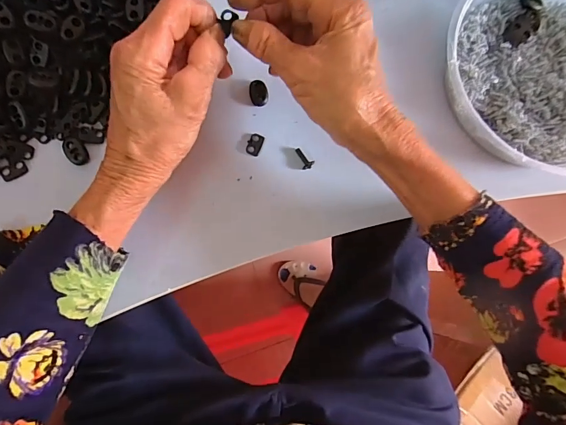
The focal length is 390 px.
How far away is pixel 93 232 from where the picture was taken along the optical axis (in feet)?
0.767

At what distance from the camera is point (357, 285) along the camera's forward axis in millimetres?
527

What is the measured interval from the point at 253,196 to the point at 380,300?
0.881 ft

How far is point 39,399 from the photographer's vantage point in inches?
8.96

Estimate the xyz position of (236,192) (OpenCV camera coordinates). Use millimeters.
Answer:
(-39, -16, 312)

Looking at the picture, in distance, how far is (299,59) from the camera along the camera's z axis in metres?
0.232

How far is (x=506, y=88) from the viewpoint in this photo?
0.348m

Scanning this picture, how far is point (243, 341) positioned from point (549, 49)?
2.648 feet

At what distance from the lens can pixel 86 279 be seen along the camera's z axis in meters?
0.237

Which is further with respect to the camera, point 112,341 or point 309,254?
point 309,254

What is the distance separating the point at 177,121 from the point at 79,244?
3.82 inches

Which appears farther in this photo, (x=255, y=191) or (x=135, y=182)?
(x=255, y=191)

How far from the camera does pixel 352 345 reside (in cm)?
49.0

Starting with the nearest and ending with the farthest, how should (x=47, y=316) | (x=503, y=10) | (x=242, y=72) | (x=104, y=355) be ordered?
1. (x=47, y=316)
2. (x=242, y=72)
3. (x=503, y=10)
4. (x=104, y=355)

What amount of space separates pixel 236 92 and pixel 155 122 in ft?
0.351

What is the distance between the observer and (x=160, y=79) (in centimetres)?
23.1

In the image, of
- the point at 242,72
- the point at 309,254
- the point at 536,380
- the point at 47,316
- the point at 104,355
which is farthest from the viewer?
the point at 309,254

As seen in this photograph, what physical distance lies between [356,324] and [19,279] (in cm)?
38.6

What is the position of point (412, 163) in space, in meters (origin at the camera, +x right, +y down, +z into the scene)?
(0.078, -0.030, 0.241)

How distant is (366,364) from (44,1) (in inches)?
18.93

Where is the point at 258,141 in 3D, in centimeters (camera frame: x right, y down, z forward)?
(-2.1, -5.8, 31.6)

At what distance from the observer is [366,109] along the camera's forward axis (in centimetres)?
23.3

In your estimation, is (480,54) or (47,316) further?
(480,54)
